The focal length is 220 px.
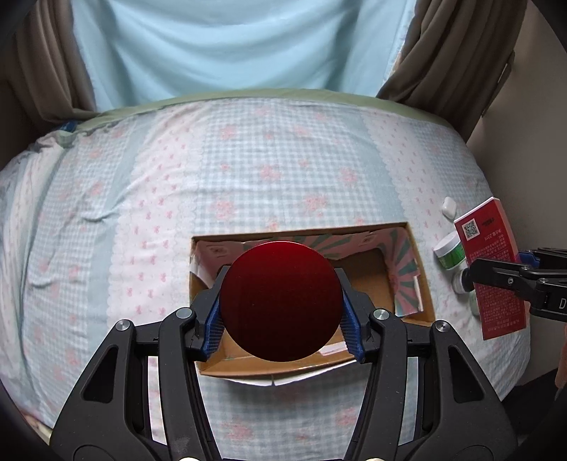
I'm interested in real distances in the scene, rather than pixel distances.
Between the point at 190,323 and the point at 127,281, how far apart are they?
0.346 meters

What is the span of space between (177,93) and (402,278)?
995 millimetres

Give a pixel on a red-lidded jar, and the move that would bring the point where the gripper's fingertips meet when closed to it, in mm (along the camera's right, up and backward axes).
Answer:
(281,301), offset (-1, 1, 47)

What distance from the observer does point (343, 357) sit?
208mm

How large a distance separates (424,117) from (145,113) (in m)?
0.936

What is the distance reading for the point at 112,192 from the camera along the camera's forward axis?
0.382 metres

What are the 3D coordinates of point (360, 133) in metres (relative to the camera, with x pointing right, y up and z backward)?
(0.203, 0.223, -0.522)

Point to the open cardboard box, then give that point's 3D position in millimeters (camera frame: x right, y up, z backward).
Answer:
(413,270), at (194, -79, -279)

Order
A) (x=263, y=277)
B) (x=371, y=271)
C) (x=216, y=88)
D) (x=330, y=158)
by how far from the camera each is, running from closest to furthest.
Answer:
1. (x=263, y=277)
2. (x=371, y=271)
3. (x=330, y=158)
4. (x=216, y=88)

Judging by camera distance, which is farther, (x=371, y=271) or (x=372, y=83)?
(x=372, y=83)

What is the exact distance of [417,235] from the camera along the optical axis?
0.400m

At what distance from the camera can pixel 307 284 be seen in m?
0.086

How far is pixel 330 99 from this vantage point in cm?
57.6

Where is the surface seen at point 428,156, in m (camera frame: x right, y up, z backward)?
(0.421, 0.178, -0.516)

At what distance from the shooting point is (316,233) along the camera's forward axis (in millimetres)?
284

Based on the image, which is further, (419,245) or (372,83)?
(372,83)

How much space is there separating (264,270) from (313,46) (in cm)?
87.0

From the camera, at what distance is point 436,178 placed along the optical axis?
0.481m

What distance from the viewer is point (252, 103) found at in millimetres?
534
